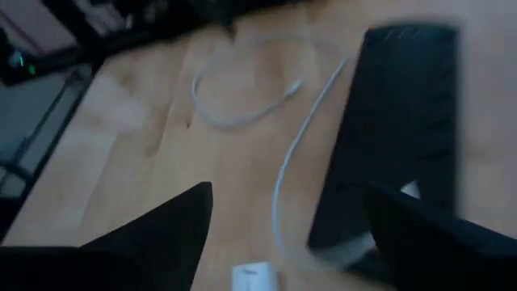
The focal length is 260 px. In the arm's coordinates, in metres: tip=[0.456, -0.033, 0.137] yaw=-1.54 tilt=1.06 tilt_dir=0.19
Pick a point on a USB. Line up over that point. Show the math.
USB: at (292, 149)
Going straight down, the gripper lands at: (318, 269)
Error right in the image ~ -0.010 m
Error up in the image ~ 0.117 m
Image right, in the arm's axes = (cos(yaw), sin(yaw)) = (cos(-1.54), sin(-1.54)) = (0.031, -1.000)
Image up, in the arm's axes = (-sin(yaw), cos(yaw)) = (1.000, 0.031)
Move = error right * image right + error up * image up = -0.010 * (0.031, -1.000) + 0.117 * (1.000, 0.031) = (0.117, 0.014) m
Goal = tip + move = (0.456, -0.033) + (0.117, 0.014) = (0.573, -0.019) m
Length of the move = sqrt(0.117**2 + 0.014**2) = 0.118 m
Lined up before moving (within 0.02 m)? 0.118 >= 0.02, so no
